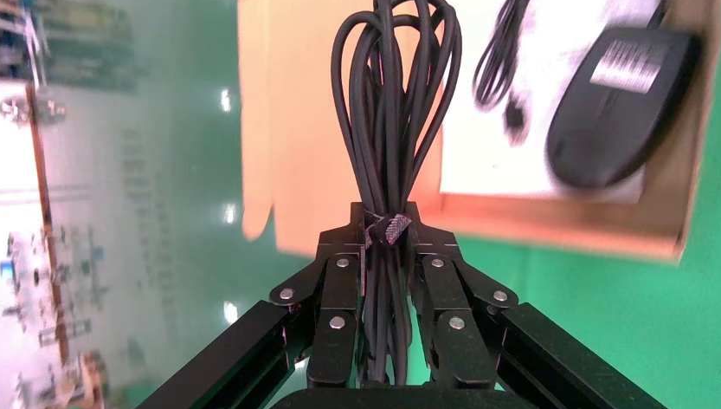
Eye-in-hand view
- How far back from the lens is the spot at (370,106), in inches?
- ~5.8 inches
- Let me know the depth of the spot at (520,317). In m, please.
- ~0.099 metres
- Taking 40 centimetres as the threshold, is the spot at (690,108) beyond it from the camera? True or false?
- false
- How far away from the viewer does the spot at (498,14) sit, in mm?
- ~273 millimetres
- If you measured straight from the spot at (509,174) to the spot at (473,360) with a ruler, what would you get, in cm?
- ~22.1 centimetres
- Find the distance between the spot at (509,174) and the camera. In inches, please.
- ~10.9 inches
